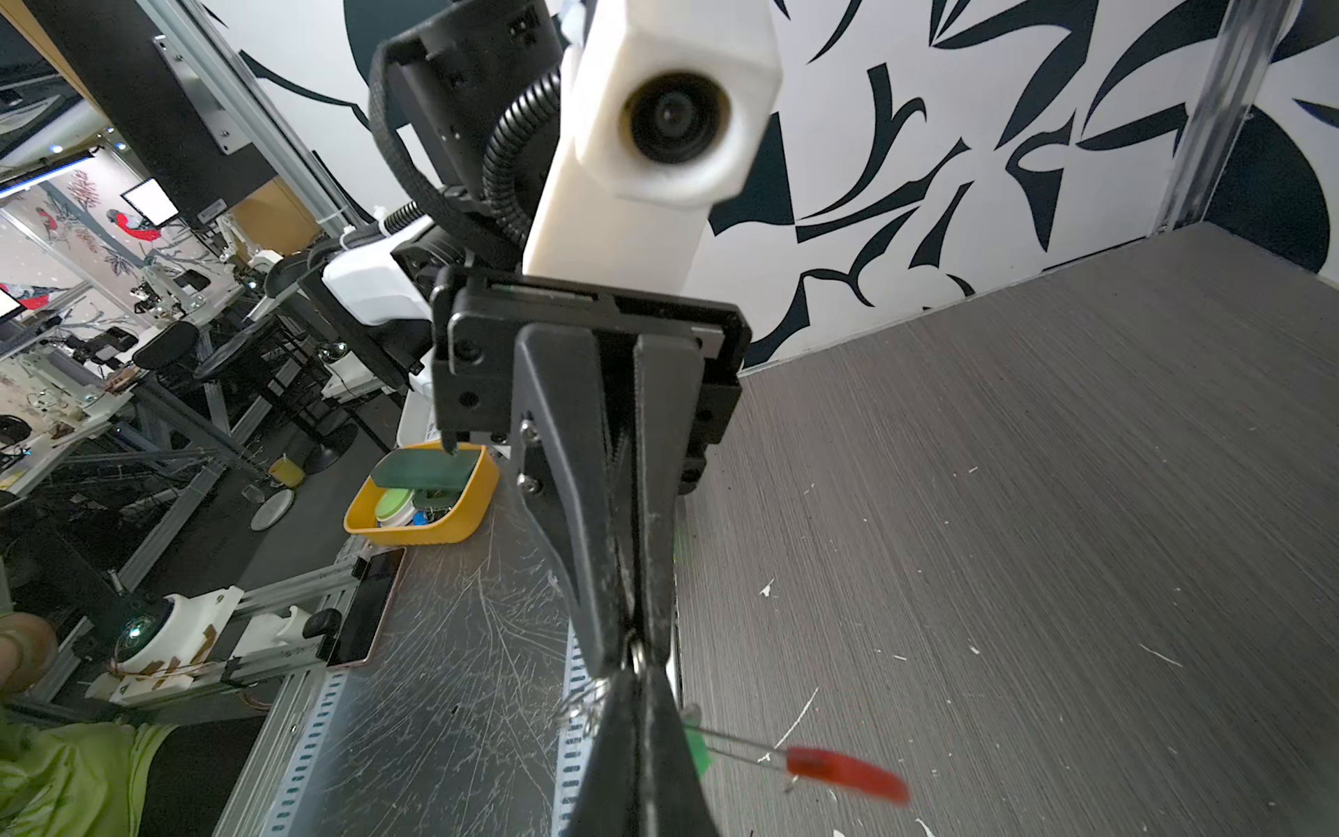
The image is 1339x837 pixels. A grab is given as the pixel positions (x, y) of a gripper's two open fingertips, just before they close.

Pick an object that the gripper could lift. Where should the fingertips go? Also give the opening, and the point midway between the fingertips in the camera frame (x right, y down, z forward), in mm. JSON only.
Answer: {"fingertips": [[820, 733], [822, 801]], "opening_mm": 44, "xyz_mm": [148, 260, 379]}

